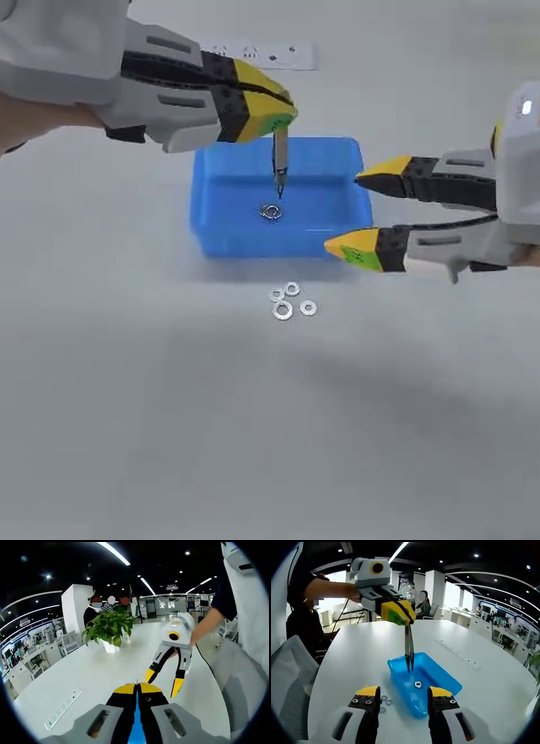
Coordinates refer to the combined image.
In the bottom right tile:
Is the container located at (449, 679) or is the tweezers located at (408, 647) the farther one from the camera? The container.
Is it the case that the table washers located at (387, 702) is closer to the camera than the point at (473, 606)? Yes.
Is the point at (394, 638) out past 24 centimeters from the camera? Yes.
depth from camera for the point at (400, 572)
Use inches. Approx. 65.6 inches.
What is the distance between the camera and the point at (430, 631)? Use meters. Approx. 0.646 meters.
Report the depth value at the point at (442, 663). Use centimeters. Approx. 32.7 centimeters.
